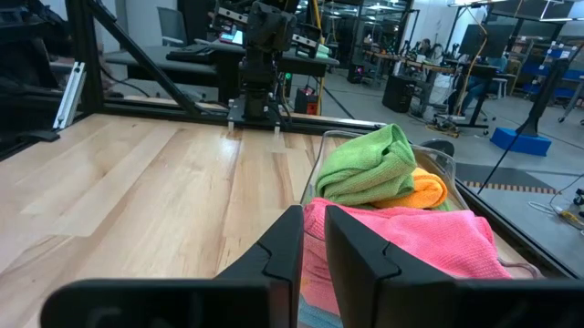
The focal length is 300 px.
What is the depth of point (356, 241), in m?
0.07
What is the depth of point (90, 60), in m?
0.61
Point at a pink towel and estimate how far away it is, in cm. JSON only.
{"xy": [447, 237], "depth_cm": 22.1}
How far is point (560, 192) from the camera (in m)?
2.67
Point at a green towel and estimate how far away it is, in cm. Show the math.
Location: (368, 168)
Edges: (317, 186), (412, 155)
Size in the image = √((412 − 317)² + (186 − 155)²) = 100 px
Physical size ≈ 9.9 cm
Depth = focal length × physical size ÷ size in the image = 300 × 9.9 ÷ 100 = 29.7 cm
